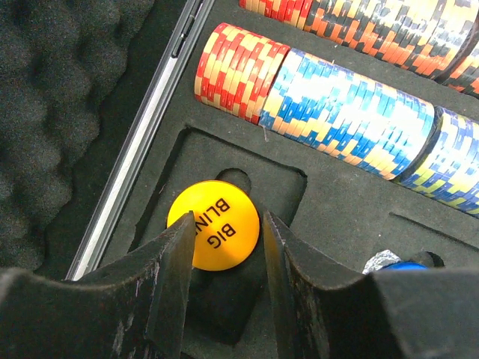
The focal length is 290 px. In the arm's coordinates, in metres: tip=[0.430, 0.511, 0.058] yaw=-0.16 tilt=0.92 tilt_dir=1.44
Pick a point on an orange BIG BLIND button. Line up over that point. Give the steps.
Orange BIG BLIND button: pixel (227, 220)
Going straight down, the gripper lands at: (229, 219)
Gap right in the image: about -0.001 m
Gap up in the image: about 0.000 m
Image right, in the arm's axes = (cos(yaw), sin(yaw)) = (cos(-0.16), sin(-0.16)) = (0.987, -0.159)
Image up, in the arm's axes = (-sin(yaw), cos(yaw)) = (0.159, 0.987)
Move = gap right * image right + gap up * image up = -0.001 * (0.987, -0.159) + 0.000 * (0.159, 0.987) = (-0.001, 0.000) m
Target = tip + move = (0.430, 0.511) + (-0.001, 0.000) = (0.429, 0.511) m
Distance to move = sqrt((-0.001)^2 + 0.000^2) = 0.001 m
Lined up to begin with (within 0.02 m)? 0.001 < 0.02, so yes
